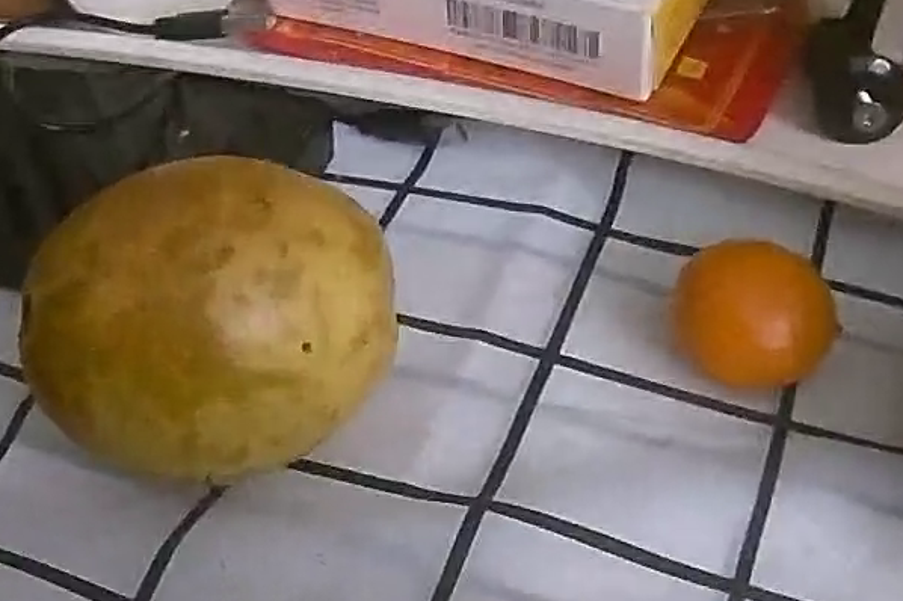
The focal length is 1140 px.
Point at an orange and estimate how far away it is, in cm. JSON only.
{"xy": [752, 305], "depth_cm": 20.1}
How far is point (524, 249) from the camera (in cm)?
23.6
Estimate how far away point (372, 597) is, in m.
0.18
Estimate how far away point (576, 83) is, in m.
0.26
